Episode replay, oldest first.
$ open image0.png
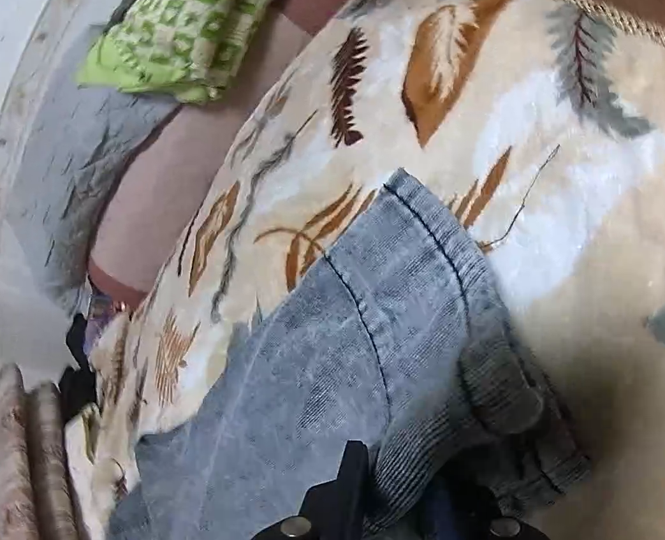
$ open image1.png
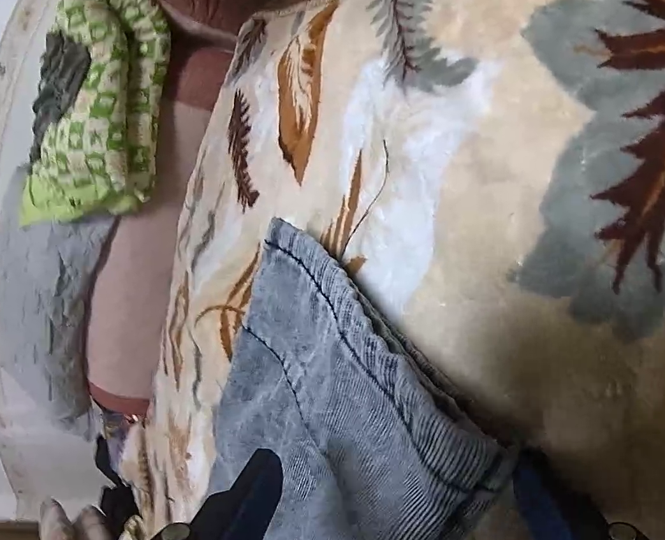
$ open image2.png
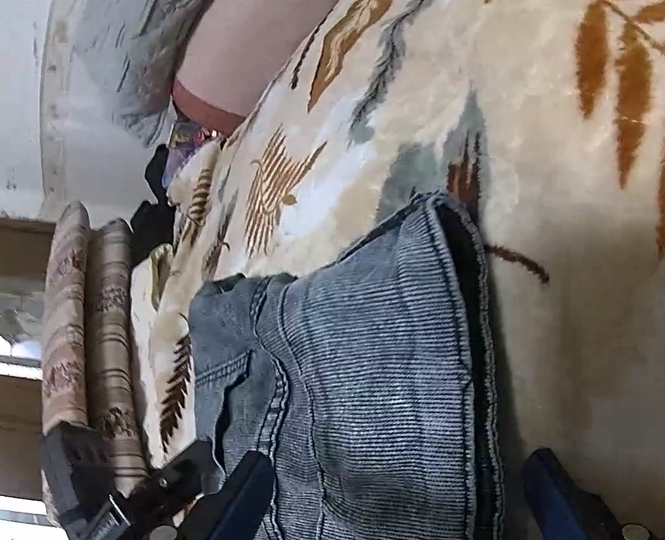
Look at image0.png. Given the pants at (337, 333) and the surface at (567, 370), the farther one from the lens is the pants at (337, 333).
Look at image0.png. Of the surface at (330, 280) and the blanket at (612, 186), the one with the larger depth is the surface at (330, 280).
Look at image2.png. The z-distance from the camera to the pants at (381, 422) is 11.2 cm.
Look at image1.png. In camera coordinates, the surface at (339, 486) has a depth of 13.0 cm.
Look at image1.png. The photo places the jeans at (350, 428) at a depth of 13.0 cm.
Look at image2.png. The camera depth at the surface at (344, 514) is 11.4 cm.
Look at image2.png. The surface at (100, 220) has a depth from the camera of 134.5 cm.
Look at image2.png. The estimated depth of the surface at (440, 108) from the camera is 16.4 cm.
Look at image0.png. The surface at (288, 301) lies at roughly 24.0 cm from the camera.
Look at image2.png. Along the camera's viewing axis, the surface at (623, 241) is 7.5 cm out.
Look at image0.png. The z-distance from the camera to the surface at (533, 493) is 10.0 cm.
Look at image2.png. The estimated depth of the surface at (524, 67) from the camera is 10.7 cm.
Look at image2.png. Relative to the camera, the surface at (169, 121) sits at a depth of 70.7 cm.
